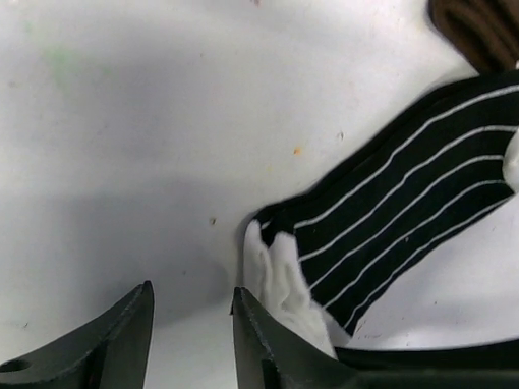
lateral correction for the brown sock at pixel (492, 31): right
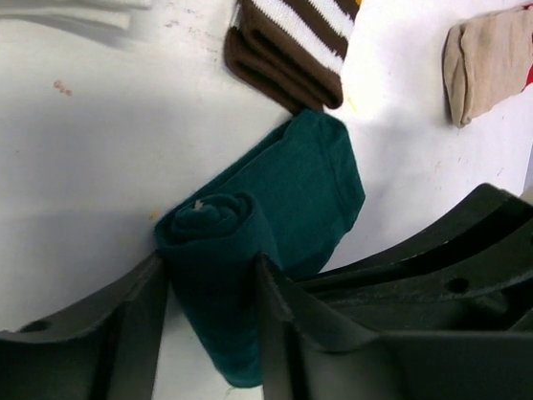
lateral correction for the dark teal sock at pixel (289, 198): right
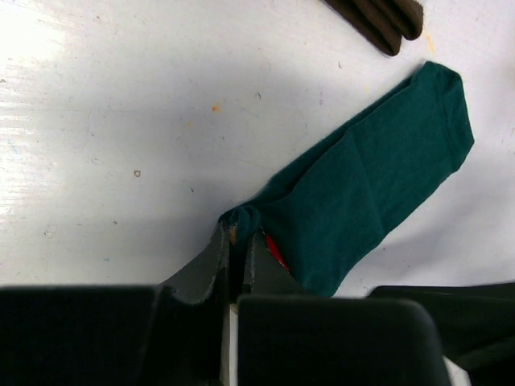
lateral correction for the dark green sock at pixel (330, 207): right
